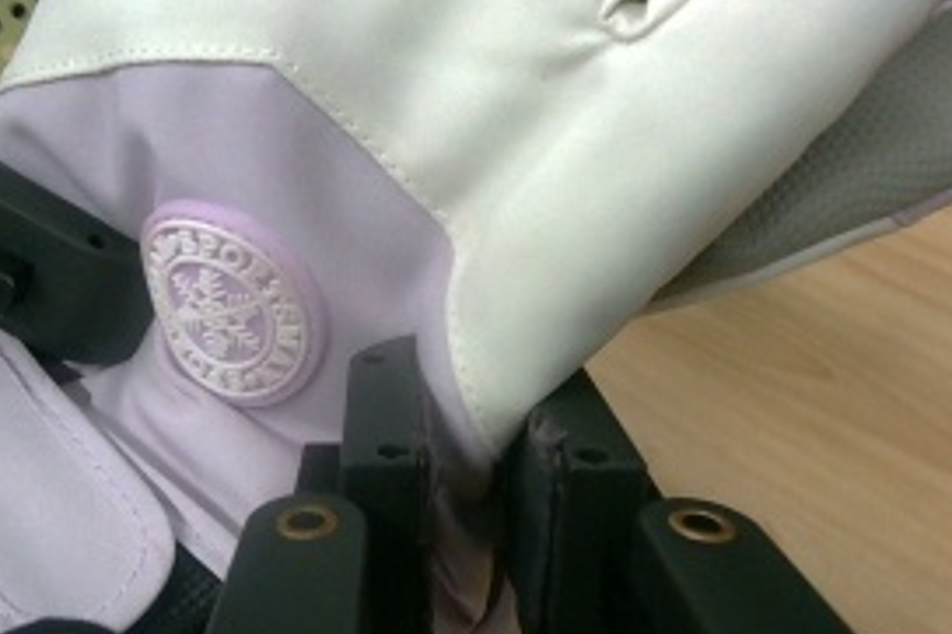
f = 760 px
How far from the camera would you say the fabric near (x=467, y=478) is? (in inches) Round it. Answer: 4 inches
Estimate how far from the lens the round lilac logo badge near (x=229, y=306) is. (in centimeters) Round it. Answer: 10 centimeters
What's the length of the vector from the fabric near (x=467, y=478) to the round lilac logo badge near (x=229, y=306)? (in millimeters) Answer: 37 millimeters
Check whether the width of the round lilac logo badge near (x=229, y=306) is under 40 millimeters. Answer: Yes
